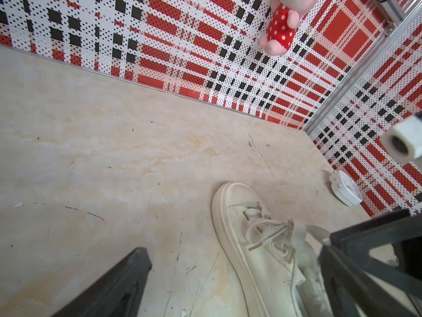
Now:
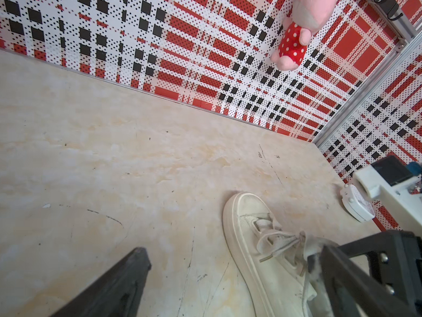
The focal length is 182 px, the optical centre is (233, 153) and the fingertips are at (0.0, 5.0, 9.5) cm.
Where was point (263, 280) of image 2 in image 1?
[252, 268]
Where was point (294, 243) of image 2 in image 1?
[283, 231]
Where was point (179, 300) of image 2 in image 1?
[167, 293]
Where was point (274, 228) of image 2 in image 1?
[263, 216]
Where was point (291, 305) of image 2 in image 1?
[280, 292]
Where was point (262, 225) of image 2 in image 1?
[251, 214]
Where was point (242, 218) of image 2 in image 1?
[231, 208]
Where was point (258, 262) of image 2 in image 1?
[247, 250]
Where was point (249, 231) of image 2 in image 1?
[238, 221]
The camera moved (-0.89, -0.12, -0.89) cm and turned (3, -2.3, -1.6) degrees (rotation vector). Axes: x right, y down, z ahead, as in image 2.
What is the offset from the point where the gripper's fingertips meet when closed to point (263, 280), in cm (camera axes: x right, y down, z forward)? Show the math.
Match in image 1: (252, 268)
Lens distortion: small
Corrected for the turn = (252, 268) rotated by (-3, 2.3, 1.6) degrees = (257, 283)
Parallax in x = 257 - 263 = -6 px, too small to triangulate
Estimated depth ≈ 23.4 cm
Right of the camera ≈ 3.9 cm
Down from the camera ≈ 15.3 cm
From the fingertips = (right, down, depth) - fingertips = (3.9, 15.3, 23.4) - (0.0, 5.0, 9.5) = (3.9, 10.3, 13.9) cm
Between the fingers? no
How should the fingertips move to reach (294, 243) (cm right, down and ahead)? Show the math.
Match in image 1: (283, 231)
Lens distortion: small
Corrected for the turn = (283, 231) rotated by (-3, 2.3, 1.6) degrees = (290, 245)
Parallax in x = 290 - 294 = -4 px, too small to triangulate
Estimated depth ≈ 23.6 cm
Right of the camera ≈ 8.0 cm
Down from the camera ≈ 11.0 cm
From the fingertips = (right, down, depth) - fingertips = (8.0, 11.0, 23.6) - (0.0, 5.0, 9.5) = (8.0, 6.0, 14.1) cm
Between the fingers? no
